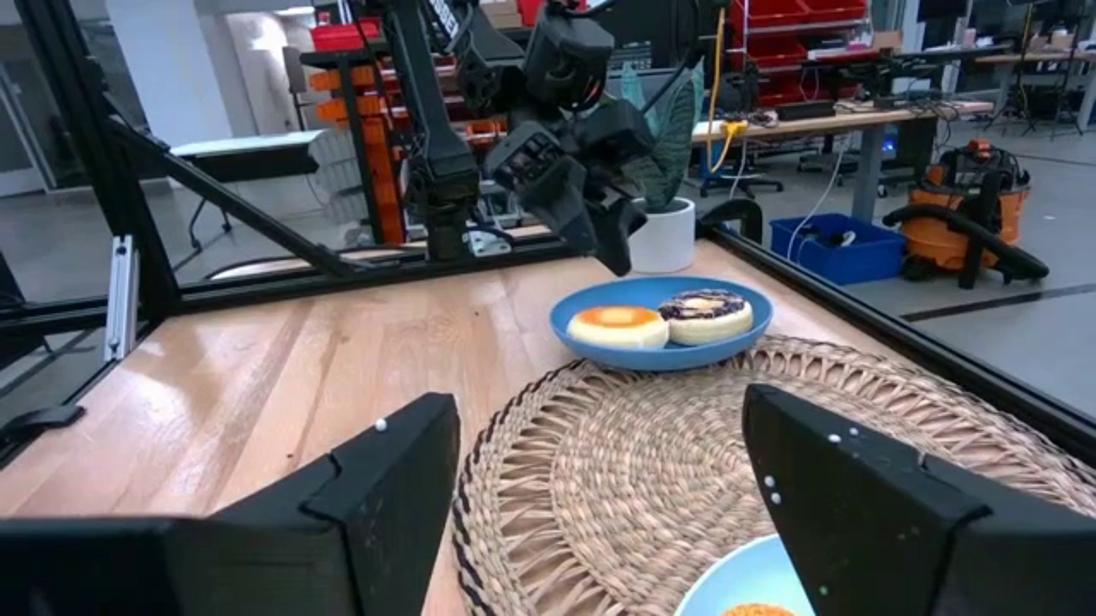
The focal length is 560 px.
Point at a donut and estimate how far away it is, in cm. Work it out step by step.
Position in the image: (610, 325)
Edges: (567, 327), (667, 327)
Span in the image = 667 - 567 = 100 px
True span ≈ 8.3 cm
Depth = focal length * true span / span in the image = 560 * 8.3 / 100 = 46.5 cm
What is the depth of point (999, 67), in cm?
473.9
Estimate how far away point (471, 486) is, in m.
0.355
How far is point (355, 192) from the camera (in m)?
2.751
